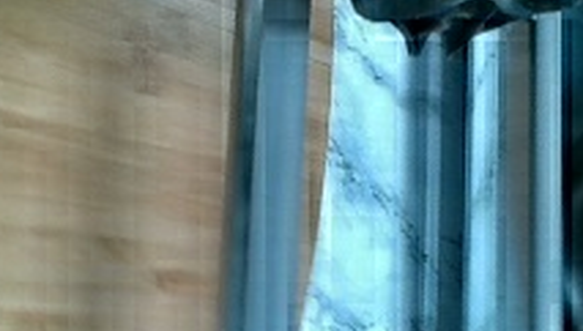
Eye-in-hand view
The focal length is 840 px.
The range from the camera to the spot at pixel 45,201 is 22.5 cm.
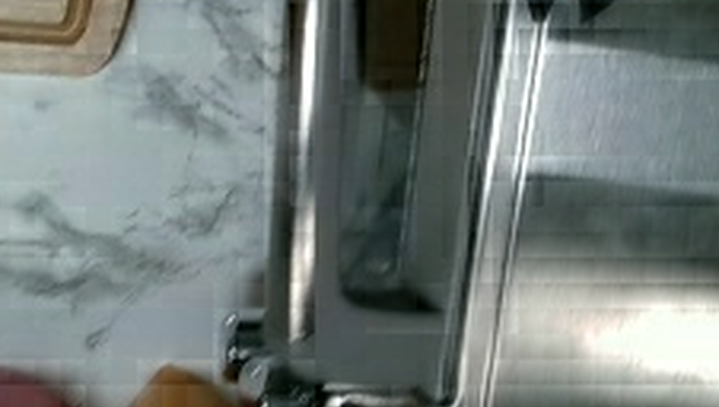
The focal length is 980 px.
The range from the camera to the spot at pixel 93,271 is 49.2 cm.
